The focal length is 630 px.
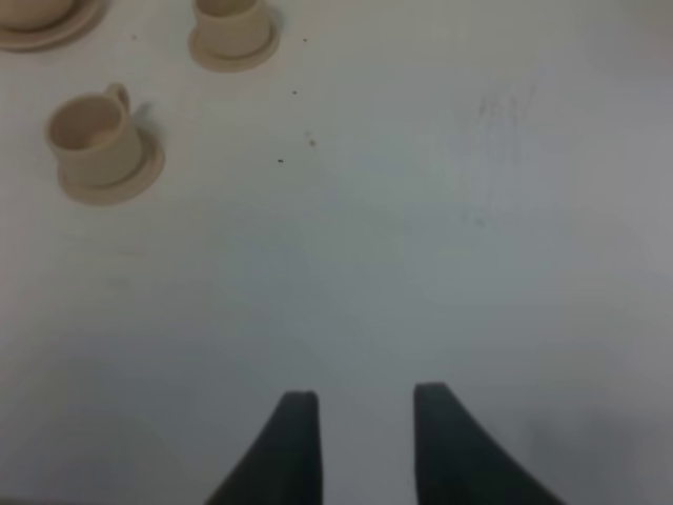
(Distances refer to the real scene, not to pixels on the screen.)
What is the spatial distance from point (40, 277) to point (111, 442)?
390 millimetres

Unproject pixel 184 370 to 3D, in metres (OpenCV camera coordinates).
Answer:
(-0.095, 0.073, 0.405)

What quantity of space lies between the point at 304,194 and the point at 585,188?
205 mm

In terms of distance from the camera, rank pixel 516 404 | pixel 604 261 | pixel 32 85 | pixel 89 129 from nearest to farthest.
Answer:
pixel 516 404 < pixel 604 261 < pixel 89 129 < pixel 32 85

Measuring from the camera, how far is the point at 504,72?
0.536m

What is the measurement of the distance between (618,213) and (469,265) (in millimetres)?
114

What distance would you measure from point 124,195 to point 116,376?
0.148m

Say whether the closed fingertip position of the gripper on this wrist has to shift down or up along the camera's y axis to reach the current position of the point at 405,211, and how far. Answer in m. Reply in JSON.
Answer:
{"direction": "up", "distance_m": 0.063}

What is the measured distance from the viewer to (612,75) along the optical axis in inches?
20.64

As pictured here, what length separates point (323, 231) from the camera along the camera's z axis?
45.8cm

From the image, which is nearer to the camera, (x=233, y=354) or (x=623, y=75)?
(x=233, y=354)

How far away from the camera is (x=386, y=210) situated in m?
0.465

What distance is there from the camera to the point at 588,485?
0.349 meters

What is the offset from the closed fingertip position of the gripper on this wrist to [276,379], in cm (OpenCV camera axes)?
(-4.1, 4.6, 27.8)

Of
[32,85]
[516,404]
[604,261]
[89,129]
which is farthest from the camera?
[32,85]

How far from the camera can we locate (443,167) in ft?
1.587

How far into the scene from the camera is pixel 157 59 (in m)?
0.579

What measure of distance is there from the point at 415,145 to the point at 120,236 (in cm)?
23.5

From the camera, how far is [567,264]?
42.9 centimetres

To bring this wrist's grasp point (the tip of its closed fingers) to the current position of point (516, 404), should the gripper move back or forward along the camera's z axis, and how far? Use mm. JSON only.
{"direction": "forward", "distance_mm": 258}

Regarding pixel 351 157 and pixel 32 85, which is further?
pixel 32 85

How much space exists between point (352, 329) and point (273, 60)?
0.279 meters

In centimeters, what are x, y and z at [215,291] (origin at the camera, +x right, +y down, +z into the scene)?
(-8.2, 2.4, 43.7)

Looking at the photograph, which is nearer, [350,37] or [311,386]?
[311,386]

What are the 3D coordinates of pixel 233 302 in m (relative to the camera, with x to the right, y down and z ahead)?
(-0.068, 0.031, 0.431)

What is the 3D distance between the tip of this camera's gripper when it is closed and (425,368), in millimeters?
283

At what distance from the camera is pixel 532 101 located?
51.5 cm
